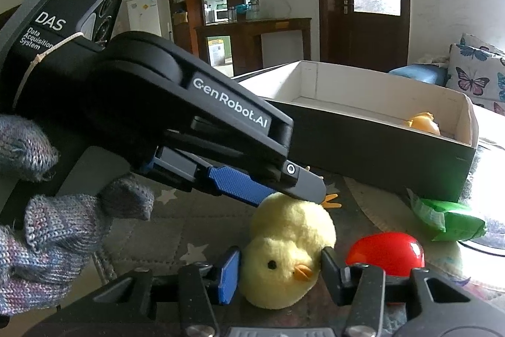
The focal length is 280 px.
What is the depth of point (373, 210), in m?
0.237
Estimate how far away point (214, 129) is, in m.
0.101
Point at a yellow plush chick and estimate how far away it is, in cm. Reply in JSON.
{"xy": [292, 226], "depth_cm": 13.8}
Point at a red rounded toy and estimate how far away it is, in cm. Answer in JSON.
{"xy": [386, 253], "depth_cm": 16.4}
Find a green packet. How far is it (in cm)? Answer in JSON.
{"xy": [450, 222], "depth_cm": 18.0}
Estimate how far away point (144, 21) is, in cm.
320.8
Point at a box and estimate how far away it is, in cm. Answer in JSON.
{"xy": [373, 144], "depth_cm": 23.9}
